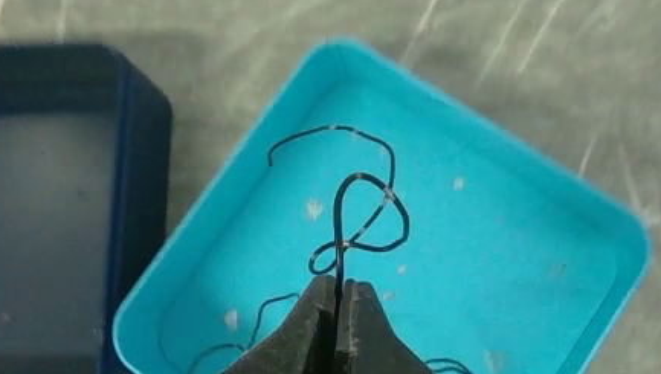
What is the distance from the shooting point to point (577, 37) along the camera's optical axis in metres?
0.360

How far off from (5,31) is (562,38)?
0.327 metres

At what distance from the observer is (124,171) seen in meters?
0.321

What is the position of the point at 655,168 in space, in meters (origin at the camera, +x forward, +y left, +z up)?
(0.338, -0.171, 0.010)

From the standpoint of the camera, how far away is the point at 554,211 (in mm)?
336

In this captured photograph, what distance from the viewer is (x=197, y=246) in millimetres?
337

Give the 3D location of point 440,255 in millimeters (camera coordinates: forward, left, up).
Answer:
(341, -57, -36)

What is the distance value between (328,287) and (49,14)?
0.342 meters

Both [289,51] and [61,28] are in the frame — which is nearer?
[289,51]

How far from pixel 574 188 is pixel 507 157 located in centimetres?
3.8

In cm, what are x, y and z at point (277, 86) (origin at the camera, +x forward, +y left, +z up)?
(37.8, 3.0, 5.6)

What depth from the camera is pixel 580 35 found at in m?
0.360

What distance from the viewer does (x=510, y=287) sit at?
1.089ft

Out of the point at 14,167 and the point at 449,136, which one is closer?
the point at 449,136

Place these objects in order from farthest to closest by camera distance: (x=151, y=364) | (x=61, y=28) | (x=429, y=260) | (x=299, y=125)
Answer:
(x=61, y=28), (x=299, y=125), (x=429, y=260), (x=151, y=364)

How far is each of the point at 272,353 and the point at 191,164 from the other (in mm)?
286

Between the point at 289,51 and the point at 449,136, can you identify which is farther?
the point at 289,51

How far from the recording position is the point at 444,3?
0.375 m

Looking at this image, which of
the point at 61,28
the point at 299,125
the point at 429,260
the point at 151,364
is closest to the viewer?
the point at 151,364

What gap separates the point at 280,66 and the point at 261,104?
0.081 feet

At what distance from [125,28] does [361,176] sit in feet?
0.555

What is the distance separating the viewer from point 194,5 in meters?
0.398

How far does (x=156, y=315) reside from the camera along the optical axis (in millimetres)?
338
